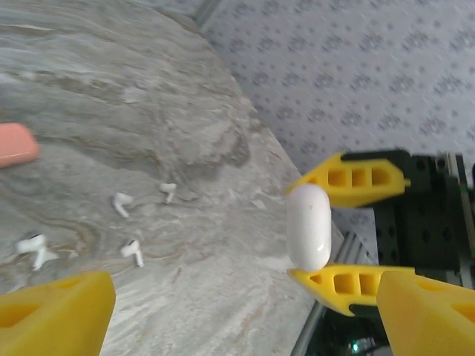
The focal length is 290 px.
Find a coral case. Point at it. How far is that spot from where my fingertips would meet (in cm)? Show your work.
Where the fingertips would meet: pixel (242, 285), depth ≈ 9.3 cm
Coral case: pixel (15, 144), depth ≈ 28.9 cm
Ahead = object depth - fingertip depth = 28.9 - 9.3 = 19.6 cm
Right of the fingertips ≈ -22.3 cm
Down from the fingertips ≈ -6.8 cm
Distance = √(ahead² + right² + down²) = √(19.6² + (-22.3)² + (-6.8)²) = 30.5 cm
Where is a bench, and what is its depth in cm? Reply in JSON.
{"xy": [148, 89], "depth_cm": 50.6}
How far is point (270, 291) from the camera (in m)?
0.467
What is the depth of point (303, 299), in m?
0.512
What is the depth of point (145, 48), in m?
0.561
